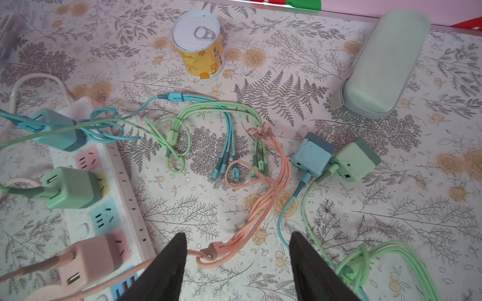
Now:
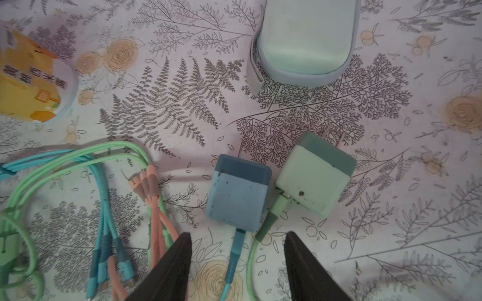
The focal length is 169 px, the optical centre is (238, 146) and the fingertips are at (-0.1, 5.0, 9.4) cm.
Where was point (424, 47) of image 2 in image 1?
[436, 120]
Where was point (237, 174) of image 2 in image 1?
[318, 144]
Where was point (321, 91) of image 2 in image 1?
[369, 122]
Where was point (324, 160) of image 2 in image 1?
[365, 153]
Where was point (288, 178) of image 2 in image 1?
[343, 156]
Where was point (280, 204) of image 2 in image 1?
[334, 167]
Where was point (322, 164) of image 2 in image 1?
[364, 155]
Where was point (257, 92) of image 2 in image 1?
[334, 109]
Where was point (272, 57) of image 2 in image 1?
[351, 93]
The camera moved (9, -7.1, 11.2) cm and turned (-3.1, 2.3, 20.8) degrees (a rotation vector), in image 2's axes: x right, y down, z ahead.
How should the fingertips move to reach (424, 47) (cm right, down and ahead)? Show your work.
In image 1: (436, 120)
Lens distortion: small
With the camera's turn undone = (436, 120) rotated by (3.1, -2.3, -20.8) degrees = (402, 46)
Parallax in x = 402 - 424 = -22 px
Pixels from centre = 402 - 238 = 164 px
Depth = (focal length * move right - pixels from centre * move ahead) / parallax = (169 * 9 - 164 * 11.2) / (-22) = (1521 - 1836.8) / (-22) = -315.8 / (-22) = 14.4 cm
Right of the camera: about 16.0 cm
Down from the camera: about -7.9 cm
Offset = (right, down, depth) - fingertips = (16.0, -7.9, 14.4) - (-0.1, 5.0, 9.4) = (16.1, -12.9, 5.0) cm
Between the fingers? no
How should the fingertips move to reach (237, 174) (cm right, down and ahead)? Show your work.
In image 1: (318, 144)
Lens distortion: small
With the camera's turn undone = (318, 144) rotated by (3.1, -2.3, -20.8) degrees = (303, 108)
Parallax in x = 303 - 237 = 66 px
Pixels from centre = 303 - 238 = 65 px
Depth = (focal length * move right - pixels from centre * move ahead) / parallax = (169 * 9 - 65 * 11.2) / 66 = (1521 - 728) / 66 = 793 / 66 = 12.0 cm
Right of the camera = (x - centre x) * depth / focal length = (237 - 238) * 12.0 / 169 = -0.1 cm
Down from the camera = (y - centre y) * depth / focal length = (174 - 146) * 12.0 / 169 = 2.0 cm
Offset = (right, down, depth) - fingertips = (-0.1, 2.0, 12.0) - (-0.1, 5.0, 9.4) = (0.0, -3.0, 2.6) cm
Between the fingers? no
